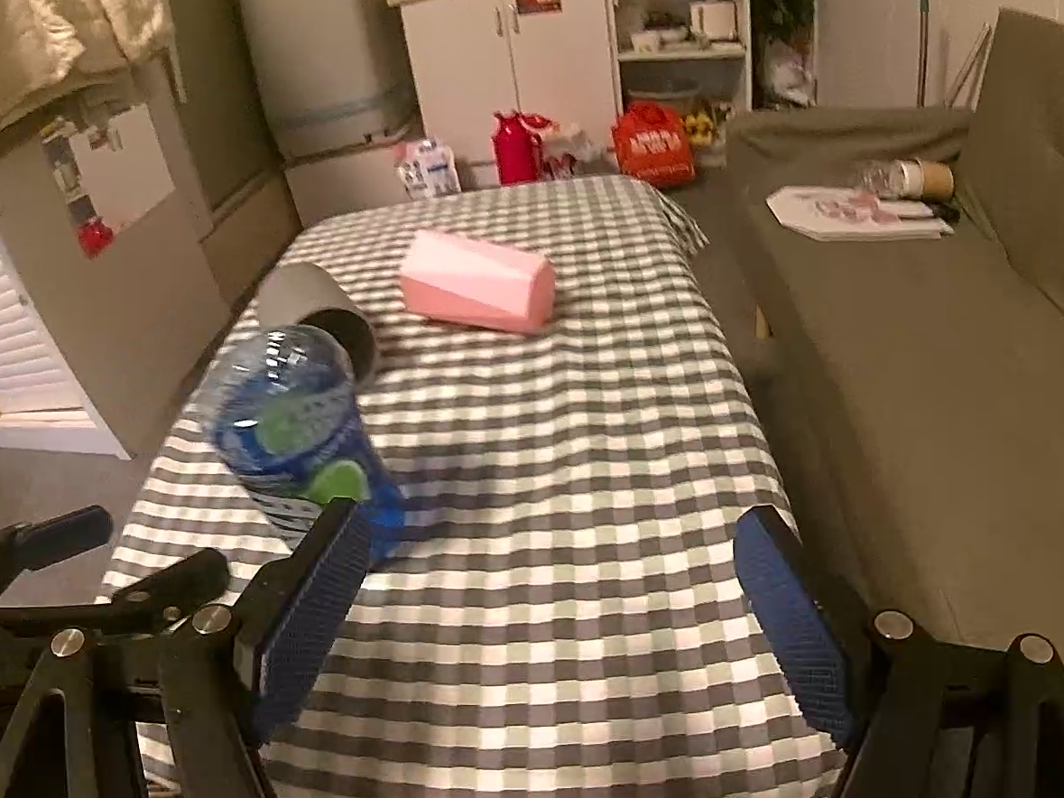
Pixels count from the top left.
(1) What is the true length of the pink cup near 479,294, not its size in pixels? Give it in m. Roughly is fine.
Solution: 0.11 m
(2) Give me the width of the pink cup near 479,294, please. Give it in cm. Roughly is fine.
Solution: 6 cm
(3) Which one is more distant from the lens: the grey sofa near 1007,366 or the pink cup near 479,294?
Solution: The grey sofa
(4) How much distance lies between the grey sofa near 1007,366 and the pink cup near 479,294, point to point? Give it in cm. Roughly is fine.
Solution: 67 cm
